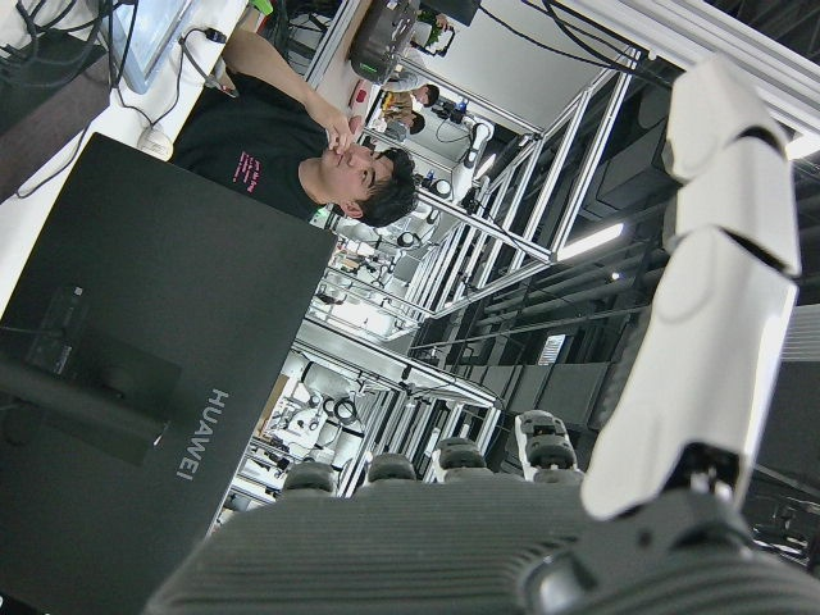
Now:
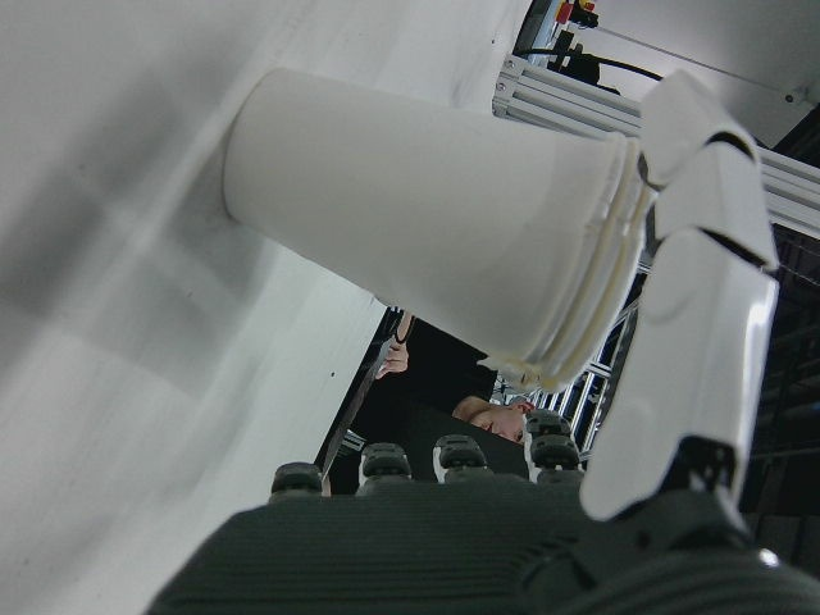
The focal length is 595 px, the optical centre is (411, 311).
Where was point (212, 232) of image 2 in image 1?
out of view
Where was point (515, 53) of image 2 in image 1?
out of view
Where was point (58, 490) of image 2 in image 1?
out of view
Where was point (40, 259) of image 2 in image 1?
out of view
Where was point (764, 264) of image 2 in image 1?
on the gripper
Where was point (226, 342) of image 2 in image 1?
out of view
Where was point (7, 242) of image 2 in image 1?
out of view
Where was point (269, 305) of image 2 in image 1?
out of view
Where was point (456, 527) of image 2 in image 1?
on the gripper
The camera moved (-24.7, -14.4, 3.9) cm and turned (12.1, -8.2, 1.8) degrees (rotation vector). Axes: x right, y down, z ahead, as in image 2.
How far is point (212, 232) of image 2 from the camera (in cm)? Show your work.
Match in image 1: out of view, so can't triangulate
Estimated depth ≈ 18.9 cm
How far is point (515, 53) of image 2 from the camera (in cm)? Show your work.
Match in image 1: out of view, so can't triangulate
Estimated depth ≈ 77.8 cm
